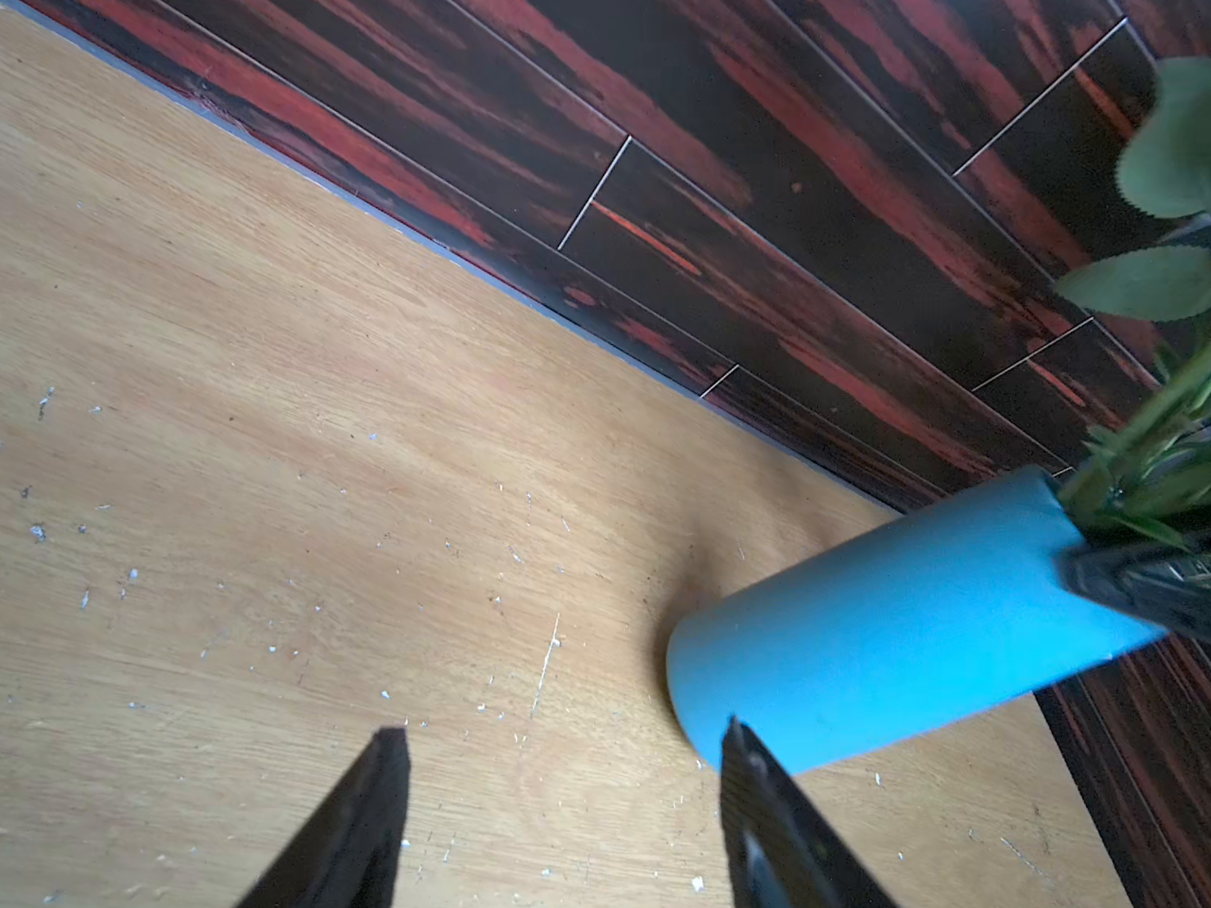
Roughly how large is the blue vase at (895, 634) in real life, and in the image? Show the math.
Real span ≈ 19.1 cm
Edges: (681, 725), (1056, 567)
Span in pixels = sqrt((1056 - 681)^2 + (725 - 567)^2) = 407 px
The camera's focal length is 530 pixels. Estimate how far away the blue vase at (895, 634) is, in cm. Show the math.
Distance = focal length * real span / span in pixels = 530 * 19.1 / 407 = 24.9 cm
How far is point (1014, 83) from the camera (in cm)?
36.1
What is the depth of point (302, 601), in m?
0.26
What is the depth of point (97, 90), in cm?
34.9
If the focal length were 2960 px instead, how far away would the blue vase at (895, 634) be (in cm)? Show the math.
Distance = focal length * real span / span in pixels = 2960 * 19.1 / 407 = 138.9 cm
